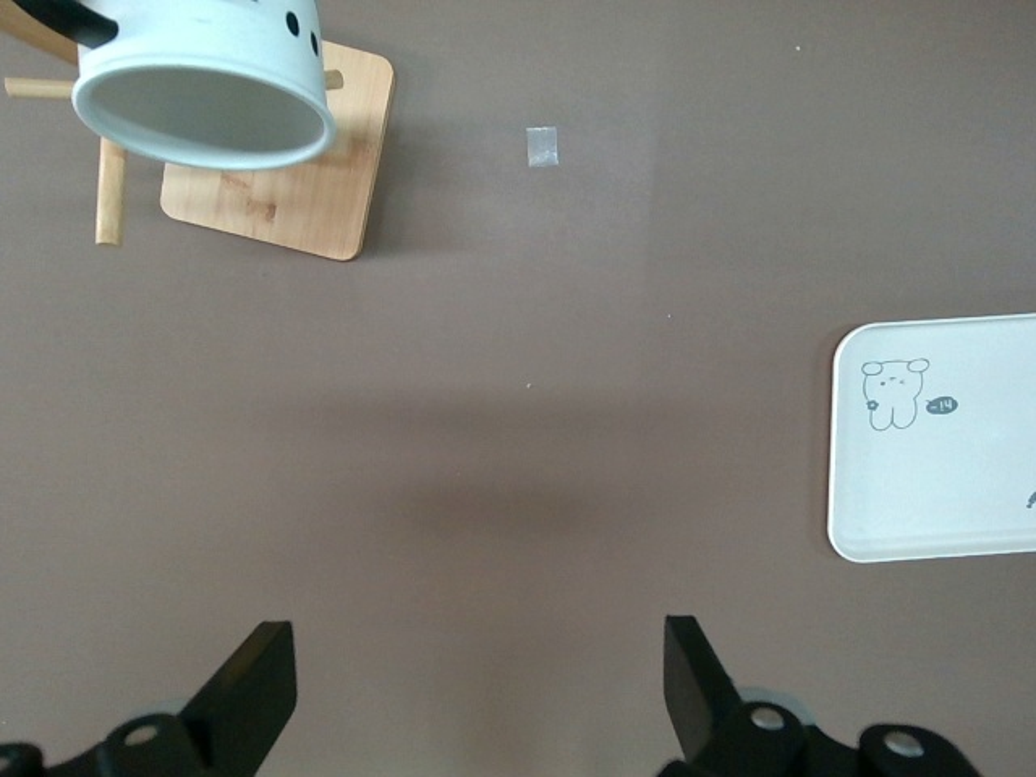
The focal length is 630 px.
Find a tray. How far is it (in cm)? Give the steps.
Location: (933, 403)
Opposite edges: (932, 321), (932, 557)
Size in the image = 557 − 321 = 236 px
Actual size ≈ 21.9 cm
Distance = focal length × actual size ÷ size in the image = 630 × 21.9 ÷ 236 = 58.5 cm
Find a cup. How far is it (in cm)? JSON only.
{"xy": [188, 106], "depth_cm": 27.1}
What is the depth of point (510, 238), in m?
0.517
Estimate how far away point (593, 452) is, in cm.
55.3
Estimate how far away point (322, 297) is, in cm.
52.3
